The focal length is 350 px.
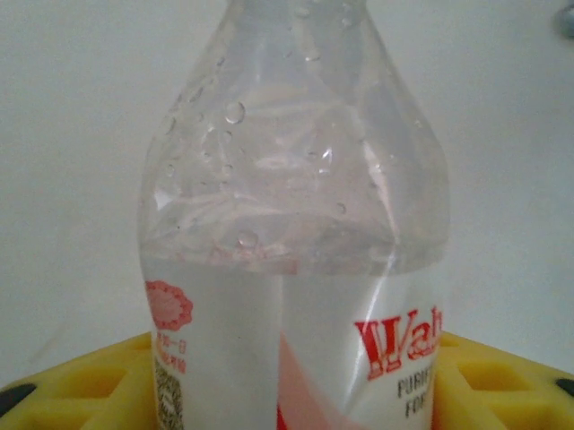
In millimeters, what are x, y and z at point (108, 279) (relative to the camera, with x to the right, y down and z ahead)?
(-112, 41, 220)

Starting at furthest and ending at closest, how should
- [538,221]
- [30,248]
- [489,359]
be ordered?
[538,221] > [30,248] > [489,359]

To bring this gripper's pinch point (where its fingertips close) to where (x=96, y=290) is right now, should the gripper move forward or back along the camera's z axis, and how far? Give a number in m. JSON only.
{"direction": "forward", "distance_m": 0.123}

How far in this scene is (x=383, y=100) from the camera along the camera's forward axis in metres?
0.30

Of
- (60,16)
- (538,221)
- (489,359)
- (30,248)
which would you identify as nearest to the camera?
(489,359)

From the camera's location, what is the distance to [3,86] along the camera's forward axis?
230 mm

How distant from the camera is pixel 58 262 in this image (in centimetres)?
21.5

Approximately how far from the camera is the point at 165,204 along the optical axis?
9.40 inches

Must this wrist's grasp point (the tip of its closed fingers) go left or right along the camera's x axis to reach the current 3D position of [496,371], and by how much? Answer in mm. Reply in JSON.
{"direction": "right", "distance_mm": 41}

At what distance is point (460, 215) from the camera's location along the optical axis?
0.29m

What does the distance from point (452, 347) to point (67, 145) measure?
0.25m

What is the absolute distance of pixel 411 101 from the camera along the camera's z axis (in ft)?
0.99

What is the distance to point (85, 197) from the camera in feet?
0.74

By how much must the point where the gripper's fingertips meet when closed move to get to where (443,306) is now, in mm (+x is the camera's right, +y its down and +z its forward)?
(117, 35, 172)

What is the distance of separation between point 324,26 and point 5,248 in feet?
0.94

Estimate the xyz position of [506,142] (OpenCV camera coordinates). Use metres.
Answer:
(0.199, -0.065, 0.318)

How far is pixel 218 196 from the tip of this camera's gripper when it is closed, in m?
0.17

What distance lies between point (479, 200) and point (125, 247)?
0.914ft

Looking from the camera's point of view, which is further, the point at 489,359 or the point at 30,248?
the point at 30,248

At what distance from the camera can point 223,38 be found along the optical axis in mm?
277

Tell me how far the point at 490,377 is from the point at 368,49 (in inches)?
11.61

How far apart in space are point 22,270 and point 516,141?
399 mm

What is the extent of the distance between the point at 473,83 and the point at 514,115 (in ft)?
0.16

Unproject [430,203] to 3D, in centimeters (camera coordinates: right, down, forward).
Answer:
(11.7, -0.9, 28.6)

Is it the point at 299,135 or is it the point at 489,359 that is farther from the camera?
the point at 299,135

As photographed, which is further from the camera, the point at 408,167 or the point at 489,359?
the point at 408,167

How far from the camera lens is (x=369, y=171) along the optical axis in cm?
28.0
